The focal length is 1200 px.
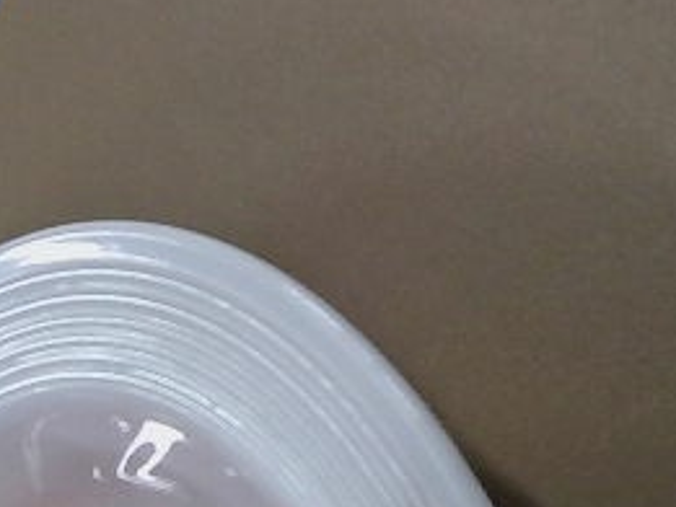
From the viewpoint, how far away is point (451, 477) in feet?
0.50

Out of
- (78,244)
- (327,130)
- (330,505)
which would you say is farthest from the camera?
(327,130)

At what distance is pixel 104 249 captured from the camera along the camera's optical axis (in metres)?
0.20

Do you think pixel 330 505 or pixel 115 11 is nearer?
pixel 330 505

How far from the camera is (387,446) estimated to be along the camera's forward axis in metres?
0.16

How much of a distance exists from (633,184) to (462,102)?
1.47 inches

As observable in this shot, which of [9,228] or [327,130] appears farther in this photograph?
[9,228]

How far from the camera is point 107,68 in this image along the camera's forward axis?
27.5 centimetres

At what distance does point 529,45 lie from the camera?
20.2 centimetres

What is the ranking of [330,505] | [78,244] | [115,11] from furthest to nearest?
[115,11], [78,244], [330,505]

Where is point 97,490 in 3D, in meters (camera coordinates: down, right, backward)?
(0.041, -0.041, -0.208)

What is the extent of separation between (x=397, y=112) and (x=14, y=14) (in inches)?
5.14

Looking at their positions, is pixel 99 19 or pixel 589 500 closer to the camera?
pixel 589 500

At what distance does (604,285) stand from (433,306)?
0.107ft

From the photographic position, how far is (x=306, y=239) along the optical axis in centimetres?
22.7

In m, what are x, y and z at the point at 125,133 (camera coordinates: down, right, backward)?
(-0.027, -0.047, -0.267)

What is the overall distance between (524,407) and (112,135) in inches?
4.87

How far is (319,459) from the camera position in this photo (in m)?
0.17

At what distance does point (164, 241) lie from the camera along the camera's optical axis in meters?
0.19

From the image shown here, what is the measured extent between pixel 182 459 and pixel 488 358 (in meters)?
0.05

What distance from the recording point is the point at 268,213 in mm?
235

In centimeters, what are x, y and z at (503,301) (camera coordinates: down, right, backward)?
(0.8, 2.7, -19.7)
